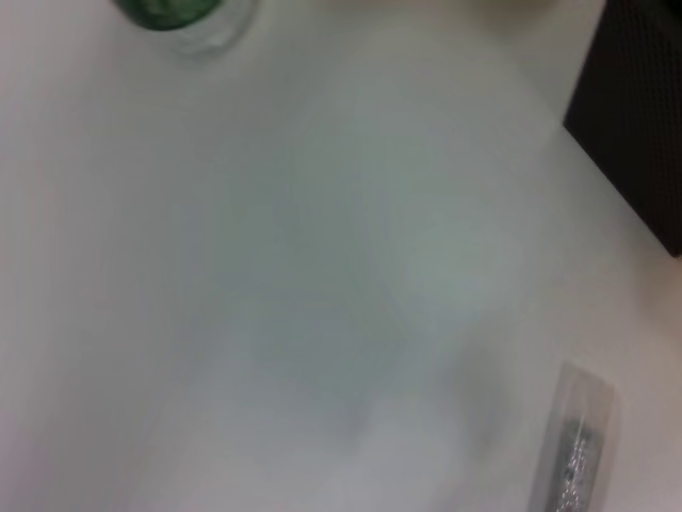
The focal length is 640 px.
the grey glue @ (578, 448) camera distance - 24.1 centimeters
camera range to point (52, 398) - 28.6 centimeters
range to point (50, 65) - 32.1 centimeters
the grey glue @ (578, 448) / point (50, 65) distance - 29.5 centimeters
